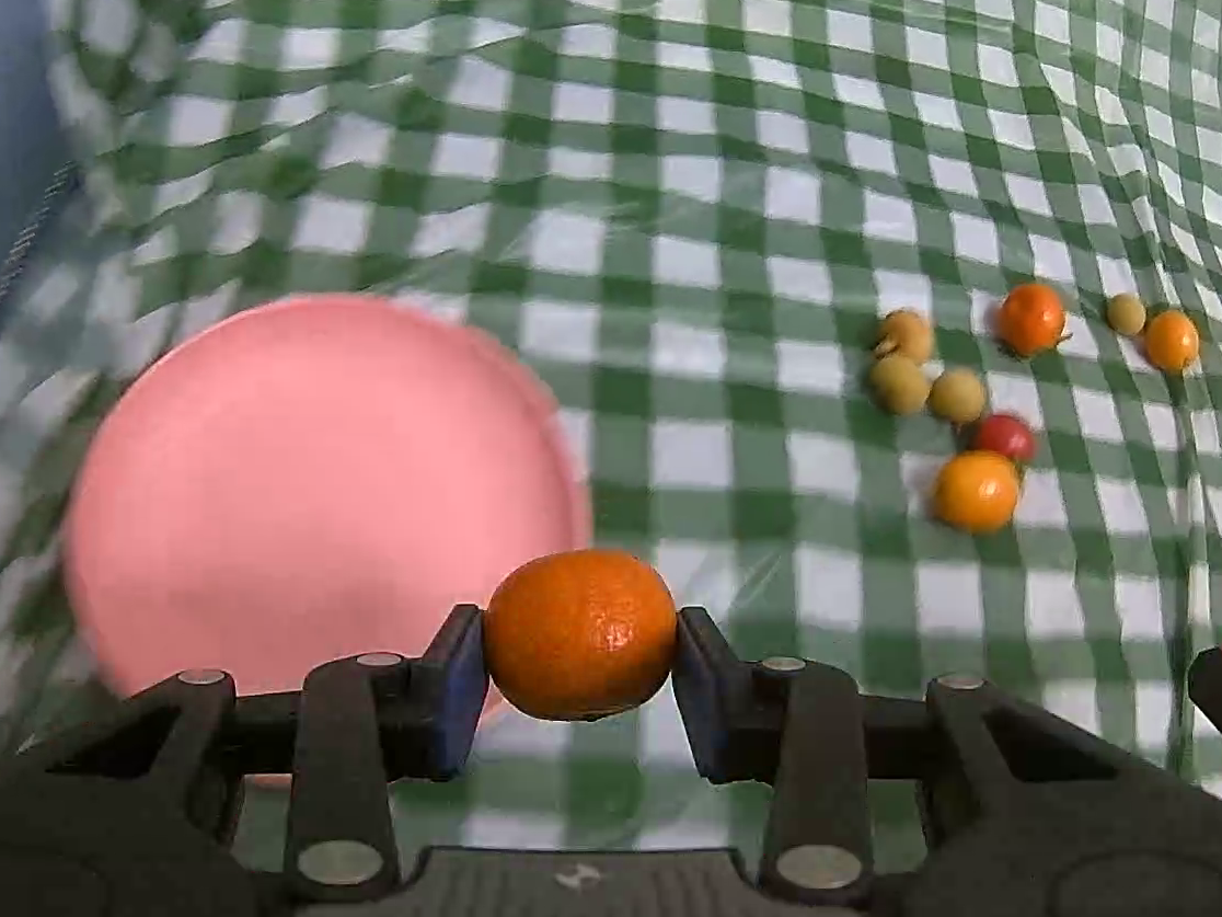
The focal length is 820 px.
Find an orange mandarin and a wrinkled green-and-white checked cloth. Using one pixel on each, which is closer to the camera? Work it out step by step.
Orange mandarin: at (579, 635), depth: about 12.5 cm
Wrinkled green-and-white checked cloth: at (715, 81), depth: about 47.8 cm
Compare the depths: 12.5 < 47.8
Closer: orange mandarin
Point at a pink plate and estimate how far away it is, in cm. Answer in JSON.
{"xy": [299, 497], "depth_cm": 30.8}
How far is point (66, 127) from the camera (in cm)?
33.2
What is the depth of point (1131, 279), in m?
0.456
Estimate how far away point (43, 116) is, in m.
0.309
